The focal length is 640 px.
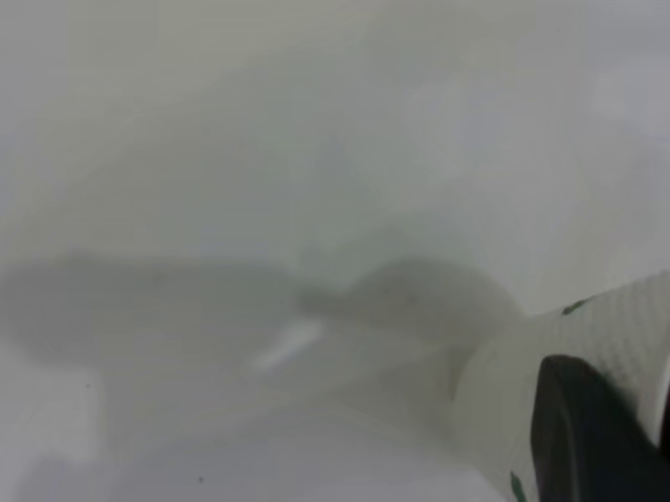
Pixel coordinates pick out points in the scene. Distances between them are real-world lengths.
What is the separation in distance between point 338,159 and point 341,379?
8.4 cm

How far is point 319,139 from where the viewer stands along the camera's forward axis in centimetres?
24.7

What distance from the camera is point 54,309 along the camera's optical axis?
21.4 centimetres

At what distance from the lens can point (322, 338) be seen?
0.235m

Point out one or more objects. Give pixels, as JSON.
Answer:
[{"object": "cup", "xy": [505, 382]}]

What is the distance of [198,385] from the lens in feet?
0.726

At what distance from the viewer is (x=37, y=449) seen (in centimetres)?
20.6

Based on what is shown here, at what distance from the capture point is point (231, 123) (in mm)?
240

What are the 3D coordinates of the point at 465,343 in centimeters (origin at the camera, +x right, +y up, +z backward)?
(4.8, -3.3, -24.8)

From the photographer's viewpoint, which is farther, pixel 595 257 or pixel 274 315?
pixel 595 257

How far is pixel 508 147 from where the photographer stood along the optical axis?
0.267m

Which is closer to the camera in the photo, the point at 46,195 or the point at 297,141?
the point at 46,195

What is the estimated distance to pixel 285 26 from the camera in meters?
0.251

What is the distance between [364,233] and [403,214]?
1.8 centimetres

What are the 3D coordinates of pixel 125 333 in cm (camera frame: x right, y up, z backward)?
(-7.3, -2.5, -21.8)

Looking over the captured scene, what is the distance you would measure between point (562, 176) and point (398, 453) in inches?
5.24

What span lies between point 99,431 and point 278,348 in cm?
6.4
